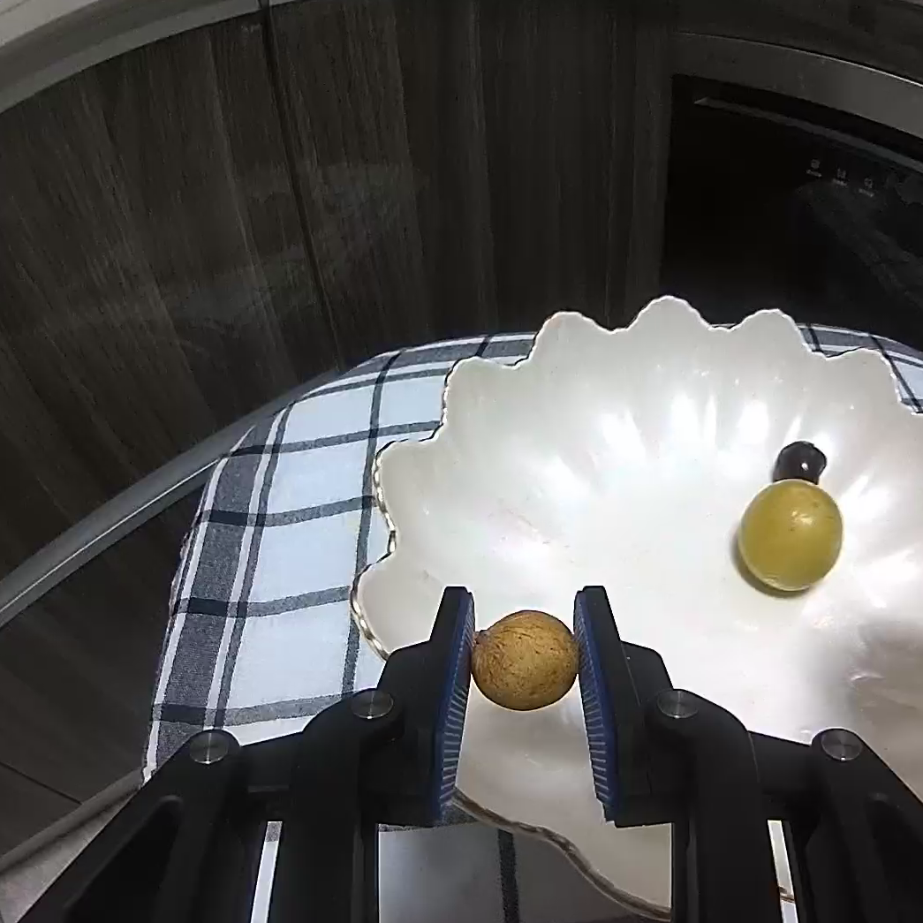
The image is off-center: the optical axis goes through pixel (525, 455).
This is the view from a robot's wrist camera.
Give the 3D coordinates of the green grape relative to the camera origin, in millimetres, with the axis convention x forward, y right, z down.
(202, 110, 28)
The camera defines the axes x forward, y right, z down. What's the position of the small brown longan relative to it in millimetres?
(101, 0, 38)
